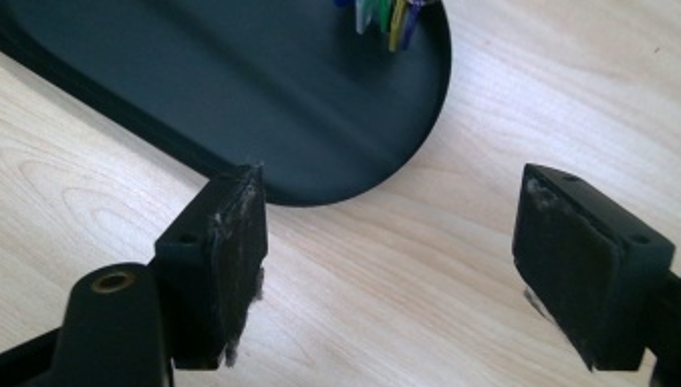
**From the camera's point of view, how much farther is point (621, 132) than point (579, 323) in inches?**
6.2 inches

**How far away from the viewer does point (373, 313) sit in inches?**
9.7 inches

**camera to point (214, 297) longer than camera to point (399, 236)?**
No

